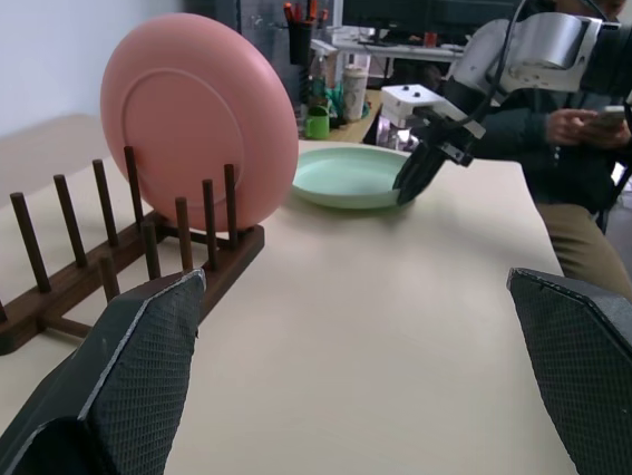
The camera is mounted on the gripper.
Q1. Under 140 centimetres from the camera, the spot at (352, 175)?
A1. Yes

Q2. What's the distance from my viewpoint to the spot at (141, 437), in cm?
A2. 6.7 centimetres

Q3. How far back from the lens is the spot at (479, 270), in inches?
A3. 15.9 inches

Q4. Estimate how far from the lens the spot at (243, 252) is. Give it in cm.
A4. 38.6 centimetres

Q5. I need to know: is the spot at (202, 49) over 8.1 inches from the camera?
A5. Yes

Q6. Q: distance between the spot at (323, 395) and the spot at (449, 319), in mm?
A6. 127 millimetres

